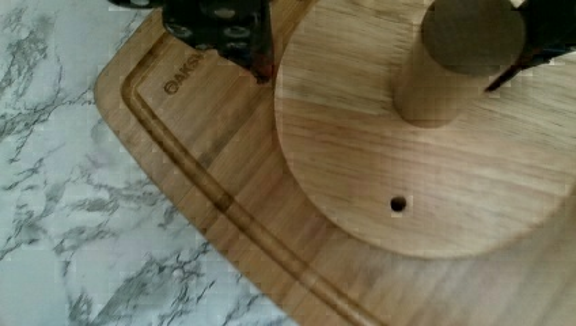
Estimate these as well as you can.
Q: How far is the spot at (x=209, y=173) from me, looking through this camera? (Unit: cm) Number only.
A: 22.3
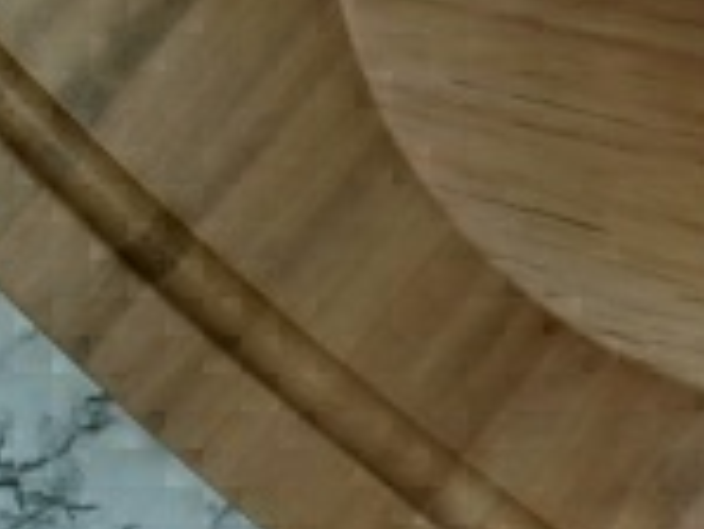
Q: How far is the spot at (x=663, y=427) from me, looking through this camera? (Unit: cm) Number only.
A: 19.9
